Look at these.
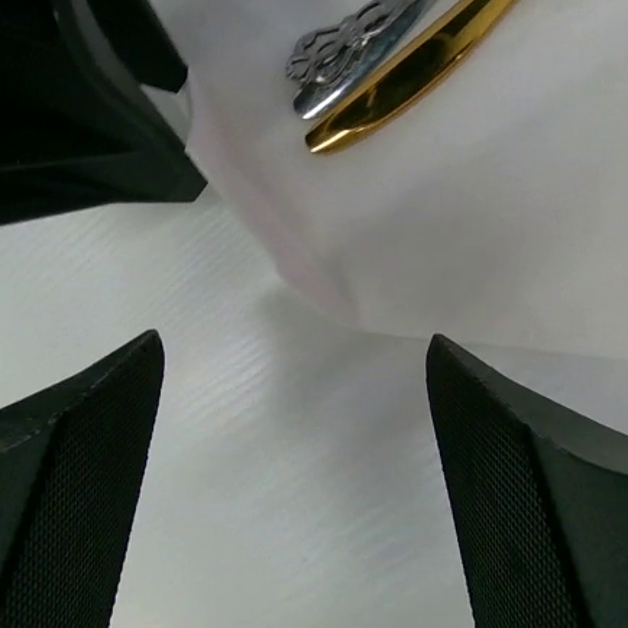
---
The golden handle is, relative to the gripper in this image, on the right.
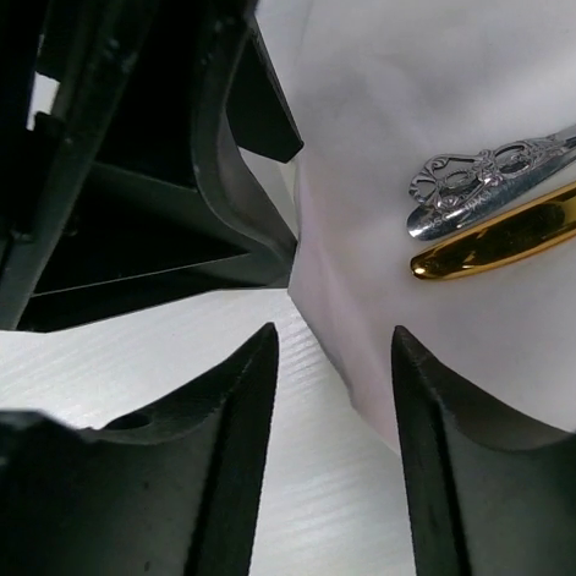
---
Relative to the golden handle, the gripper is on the left.
